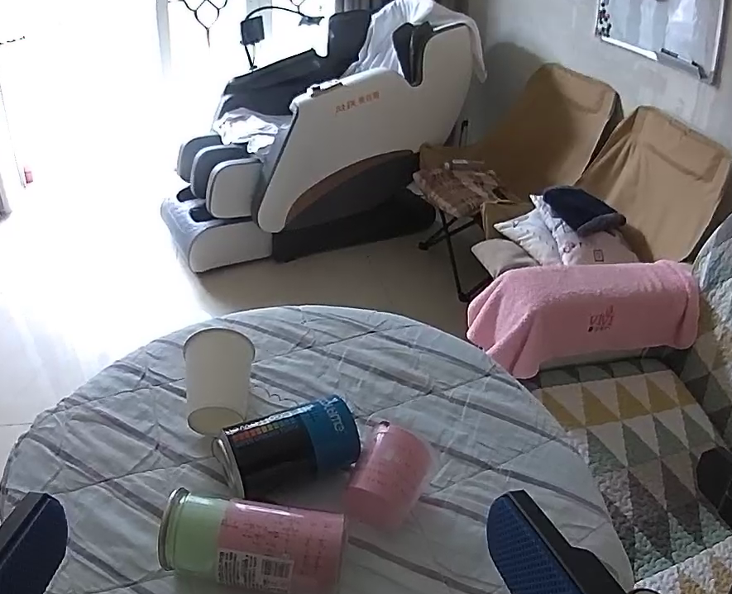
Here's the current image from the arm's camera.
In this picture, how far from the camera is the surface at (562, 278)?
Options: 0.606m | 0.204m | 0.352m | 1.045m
1.045m
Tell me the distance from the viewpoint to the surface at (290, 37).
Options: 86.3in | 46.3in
86.3in
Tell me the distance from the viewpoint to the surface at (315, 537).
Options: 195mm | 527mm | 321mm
321mm
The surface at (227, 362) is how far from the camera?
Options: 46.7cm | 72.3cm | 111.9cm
46.7cm
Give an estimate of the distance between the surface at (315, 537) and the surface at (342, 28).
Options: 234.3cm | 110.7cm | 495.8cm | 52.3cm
234.3cm
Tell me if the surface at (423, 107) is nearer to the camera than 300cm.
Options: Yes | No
Yes
